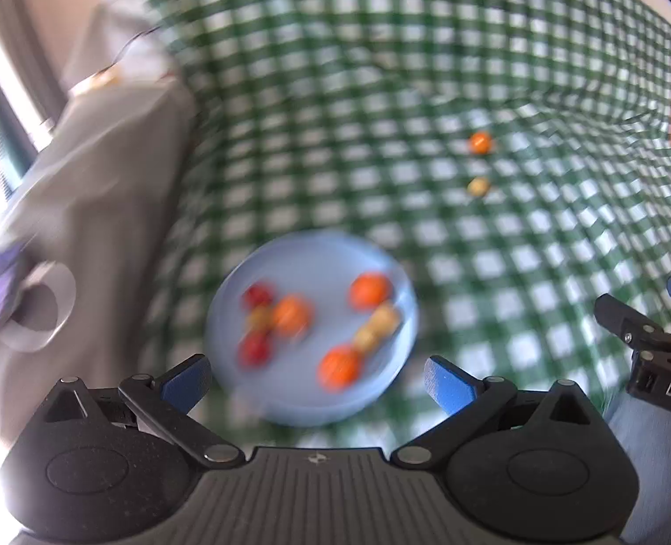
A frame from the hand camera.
[INFO] depth of pixel column 494, row 287: 35 cm
[INFO] farther from camera (pixel column 539, row 179 vs pixel column 78, row 413): Pixel column 539, row 179
[INFO] line length pixel column 143, row 47 to pixel column 78, row 413: 64 cm
[INFO] camera depth of pixel column 143, row 47: 42 cm
[INFO] pixel column 213, row 251 distance to camera: 39 cm
